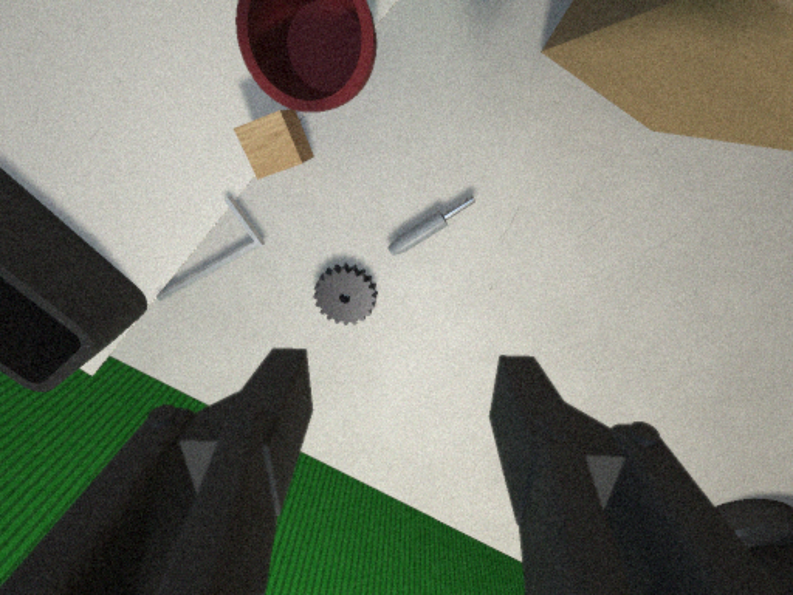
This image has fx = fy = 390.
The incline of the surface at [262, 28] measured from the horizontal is 87°.
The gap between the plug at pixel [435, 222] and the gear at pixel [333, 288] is 19 millimeters.
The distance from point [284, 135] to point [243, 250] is 72 millimeters.
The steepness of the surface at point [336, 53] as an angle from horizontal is 0°.
